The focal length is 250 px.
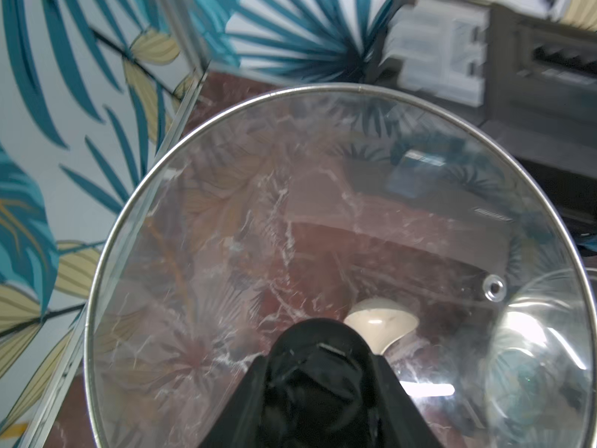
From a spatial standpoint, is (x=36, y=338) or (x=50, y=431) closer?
(x=50, y=431)

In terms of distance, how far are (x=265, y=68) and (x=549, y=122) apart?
1.484 ft

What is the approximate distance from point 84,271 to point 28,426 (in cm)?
19.1

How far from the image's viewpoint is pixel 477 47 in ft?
0.828

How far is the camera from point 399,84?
0.791ft

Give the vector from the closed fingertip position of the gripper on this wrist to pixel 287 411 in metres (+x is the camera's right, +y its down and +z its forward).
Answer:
(-0.011, 0.000, -0.023)

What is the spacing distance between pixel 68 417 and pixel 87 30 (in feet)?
1.441

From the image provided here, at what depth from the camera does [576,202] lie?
0.252 meters

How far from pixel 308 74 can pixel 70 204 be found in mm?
419

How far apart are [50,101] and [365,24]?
0.417 metres

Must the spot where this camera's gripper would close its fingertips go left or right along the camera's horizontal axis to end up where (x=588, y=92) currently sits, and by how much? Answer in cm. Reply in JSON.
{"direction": "right", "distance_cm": 29.2}

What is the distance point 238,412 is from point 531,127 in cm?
31.9

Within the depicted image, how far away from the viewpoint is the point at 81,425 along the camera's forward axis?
0.322 metres

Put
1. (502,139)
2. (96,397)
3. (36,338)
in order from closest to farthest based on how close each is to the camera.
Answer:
(96,397) < (502,139) < (36,338)

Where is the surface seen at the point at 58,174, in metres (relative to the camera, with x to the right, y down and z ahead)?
(-0.293, -0.057, 0.332)

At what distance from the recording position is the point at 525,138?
0.226 meters

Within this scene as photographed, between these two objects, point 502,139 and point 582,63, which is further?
point 582,63

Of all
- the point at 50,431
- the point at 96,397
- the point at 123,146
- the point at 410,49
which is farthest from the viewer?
the point at 123,146

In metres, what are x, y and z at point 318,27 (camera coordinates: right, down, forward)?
(0.033, -0.293, 0.397)

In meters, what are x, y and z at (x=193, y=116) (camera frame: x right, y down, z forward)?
(-0.181, -0.177, 0.455)

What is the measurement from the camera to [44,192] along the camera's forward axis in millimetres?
322

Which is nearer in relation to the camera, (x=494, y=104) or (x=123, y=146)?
(x=494, y=104)

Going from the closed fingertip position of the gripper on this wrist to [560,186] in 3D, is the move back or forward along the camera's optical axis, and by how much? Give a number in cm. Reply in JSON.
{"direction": "forward", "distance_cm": 14.7}

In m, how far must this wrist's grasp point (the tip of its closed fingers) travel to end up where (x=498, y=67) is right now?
0.322

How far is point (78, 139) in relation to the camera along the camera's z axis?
346 mm

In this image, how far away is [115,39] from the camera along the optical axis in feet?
1.192

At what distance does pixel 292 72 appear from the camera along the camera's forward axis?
0.486m
